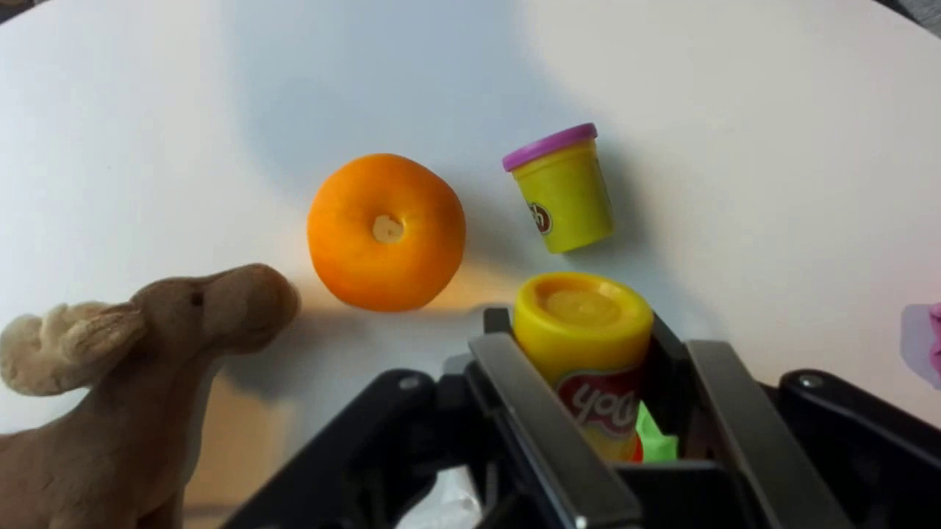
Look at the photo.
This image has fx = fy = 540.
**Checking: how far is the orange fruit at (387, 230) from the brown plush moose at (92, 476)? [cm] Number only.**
16

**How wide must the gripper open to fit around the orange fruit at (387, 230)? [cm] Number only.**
8

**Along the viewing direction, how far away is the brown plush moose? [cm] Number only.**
23

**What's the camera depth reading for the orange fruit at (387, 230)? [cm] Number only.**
26

